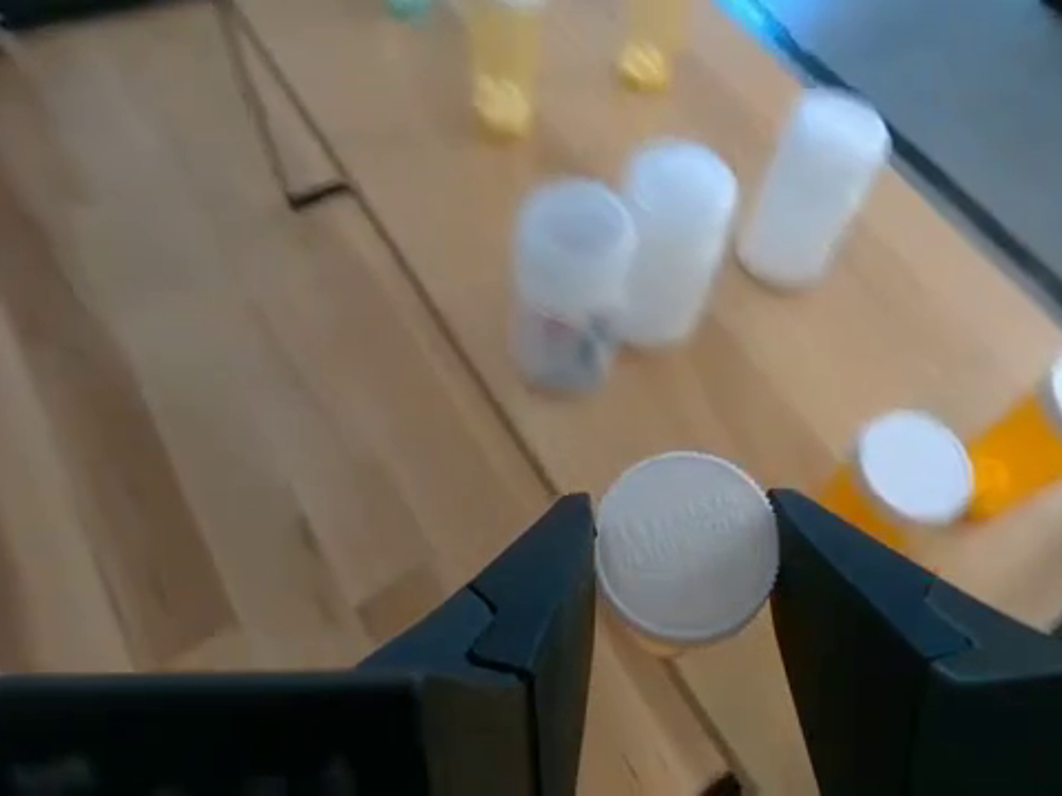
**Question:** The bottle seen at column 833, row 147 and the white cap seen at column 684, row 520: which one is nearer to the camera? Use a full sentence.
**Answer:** Weighing the bottle seen at column 833, row 147 against the white cap seen at column 684, row 520 for camera distance, the nearer is the white cap.

